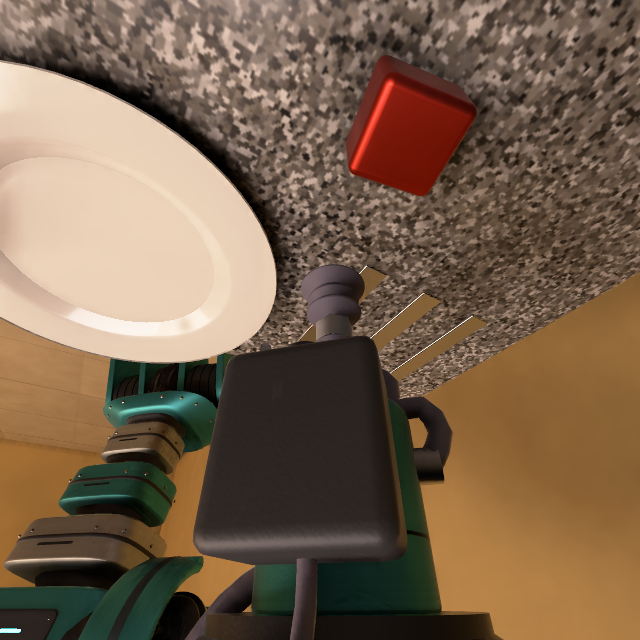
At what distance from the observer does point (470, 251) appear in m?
0.270

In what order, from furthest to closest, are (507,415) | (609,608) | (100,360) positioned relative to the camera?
(100,360)
(507,415)
(609,608)

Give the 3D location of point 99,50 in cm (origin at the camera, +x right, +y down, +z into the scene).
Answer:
(-11.0, -13.4, 17.1)

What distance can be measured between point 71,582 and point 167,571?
6.93 inches

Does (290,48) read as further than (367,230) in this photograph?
No

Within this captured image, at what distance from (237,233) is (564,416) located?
595mm

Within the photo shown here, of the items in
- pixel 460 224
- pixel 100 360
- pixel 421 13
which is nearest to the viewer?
pixel 421 13

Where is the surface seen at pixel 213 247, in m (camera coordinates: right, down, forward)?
(-0.078, -0.053, 0.253)

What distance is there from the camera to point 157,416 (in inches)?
25.31

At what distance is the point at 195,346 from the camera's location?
0.340 m

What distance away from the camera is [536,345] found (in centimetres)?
63.6

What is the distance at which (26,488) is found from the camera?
9.630ft

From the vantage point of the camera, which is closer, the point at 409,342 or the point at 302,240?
the point at 302,240

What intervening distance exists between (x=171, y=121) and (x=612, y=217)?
0.990 feet

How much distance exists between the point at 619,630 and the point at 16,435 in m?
3.995

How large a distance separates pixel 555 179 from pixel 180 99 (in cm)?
23.5

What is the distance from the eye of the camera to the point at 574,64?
0.578 feet

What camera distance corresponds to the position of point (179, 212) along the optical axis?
23.5 cm

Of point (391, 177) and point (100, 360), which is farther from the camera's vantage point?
point (100, 360)

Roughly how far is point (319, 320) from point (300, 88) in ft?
0.458

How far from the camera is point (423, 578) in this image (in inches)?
2.59

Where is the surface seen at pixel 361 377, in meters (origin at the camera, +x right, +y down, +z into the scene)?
(0.007, 0.010, 0.061)

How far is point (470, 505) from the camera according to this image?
25.47 inches
